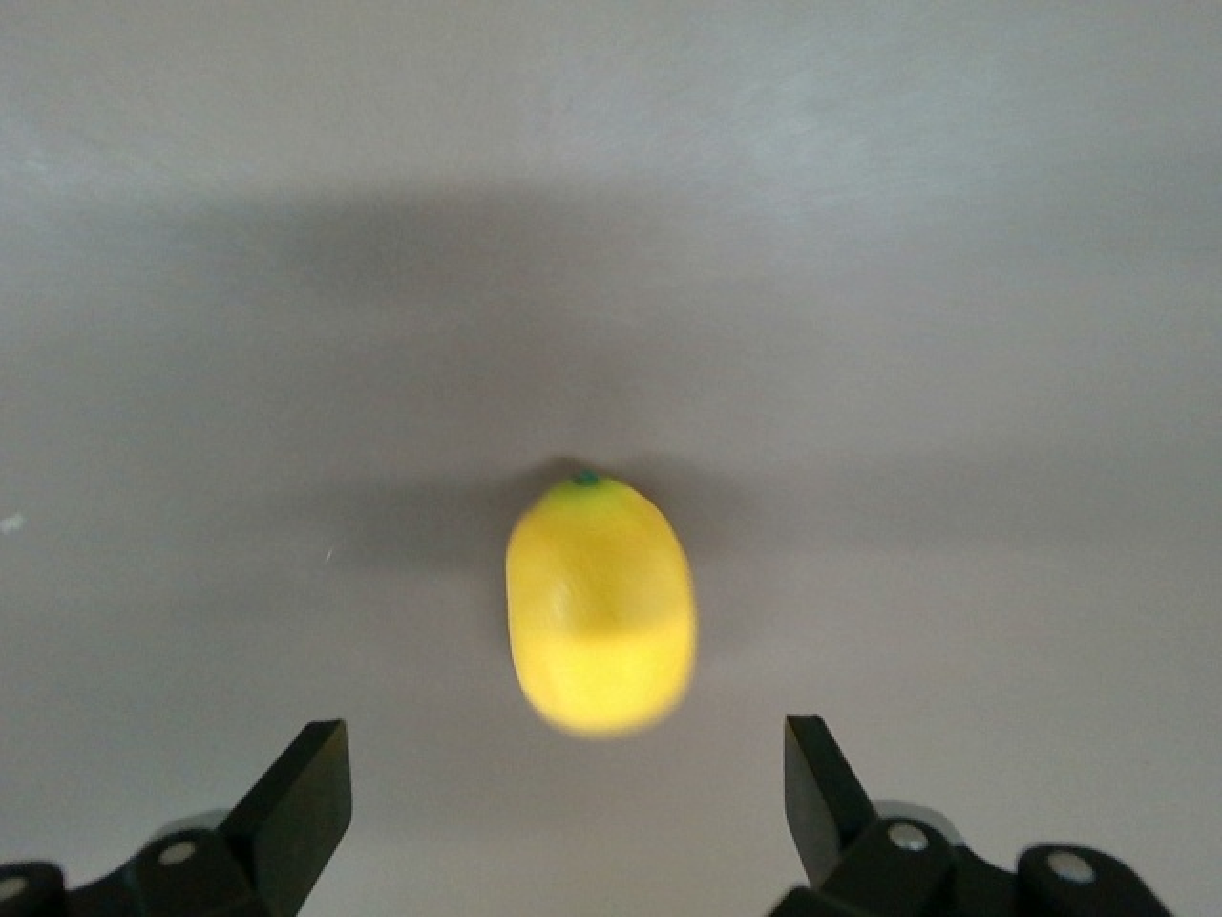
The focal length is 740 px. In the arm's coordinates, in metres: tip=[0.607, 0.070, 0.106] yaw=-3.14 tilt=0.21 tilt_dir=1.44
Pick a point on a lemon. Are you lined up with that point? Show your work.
Lemon: at (596, 564)
Spot straight below the gripper: (582, 597)
Offset right in the image ≈ 0.004 m
Offset up in the image ≈ 0.009 m
Image right, in the arm's axes = (cos(yaw), sin(yaw)) = (cos(-3.14), sin(-3.14)) = (-1.000, -0.002)
Image up, in the arm's axes = (-sin(yaw), cos(yaw)) = (0.002, -1.000)
Move = offset right × image right + offset up × image up = 0.004 × (-1.000, -0.002) + 0.009 × (0.002, -1.000) = (-0.004, -0.009) m
Target = tip + move = (0.607, 0.070) + (-0.004, -0.009) = (0.603, 0.061) m
Distance to move = √((-0.004)² + (-0.009)²) = 0.010 m
Lined up (within 0.02 m)? 0.010 < 0.02, so yes
